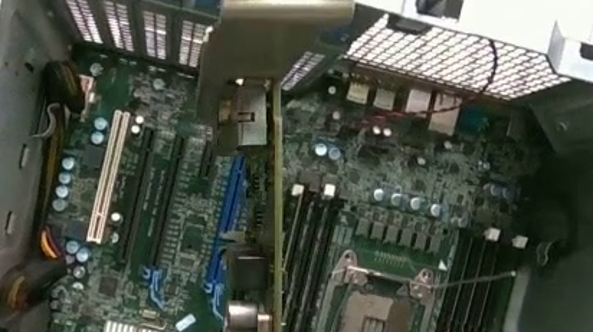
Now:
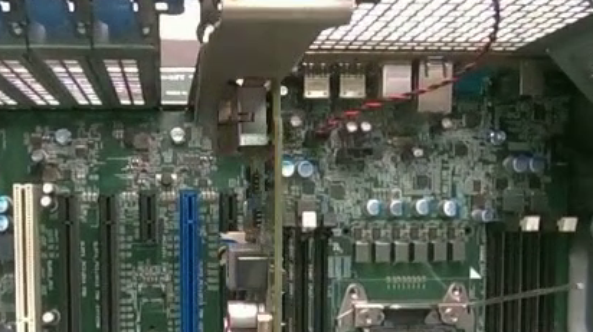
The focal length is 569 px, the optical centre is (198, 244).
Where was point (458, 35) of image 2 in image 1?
[469, 77]
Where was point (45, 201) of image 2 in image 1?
[135, 129]
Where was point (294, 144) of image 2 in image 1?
[330, 133]
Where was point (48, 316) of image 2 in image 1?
[116, 216]
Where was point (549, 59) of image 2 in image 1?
[531, 113]
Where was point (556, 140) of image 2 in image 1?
[527, 179]
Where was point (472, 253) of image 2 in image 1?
[444, 249]
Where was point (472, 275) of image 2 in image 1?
[441, 266]
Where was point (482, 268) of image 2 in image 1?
[449, 263]
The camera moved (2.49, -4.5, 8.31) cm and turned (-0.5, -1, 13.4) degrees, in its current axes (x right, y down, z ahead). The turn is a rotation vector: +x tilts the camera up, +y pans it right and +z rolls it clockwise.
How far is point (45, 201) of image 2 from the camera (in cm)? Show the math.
In image 1: (135, 129)
Lens distortion: small
Without the rotation = (135, 129) rotated by (0.5, 1, -13.4) degrees = (119, 141)
Disparity in x = 119 - 45 = 74 px
Pixels from centre = 119 - 198 = -79 px
Depth = (focal length * move right - pixels from centre * move ahead) / disparity = (569 * 2.49 - (-79) * 8.31) / 74 = (1416.81 - (-656.49)) / 74 = 2073.3 / 74 = 28.0 cm
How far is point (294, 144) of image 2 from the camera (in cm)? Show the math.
In image 1: (330, 133)
Lens distortion: small
Without the rotation = (330, 133) rotated by (0.5, 1, -13.4) degrees = (311, 99)
Disparity in y = 99 - 144 = -45 px
Pixels from centre = 99 - 244 = -145 px
Depth = (focal length * move down - pixels from centre * move ahead) / disparity = (569 * (-4.5) - (-145) * 8.31) / (-45) = (-2560.5 - (-1204.95)) / (-45) = -1355.55 / (-45) = 30.1 cm
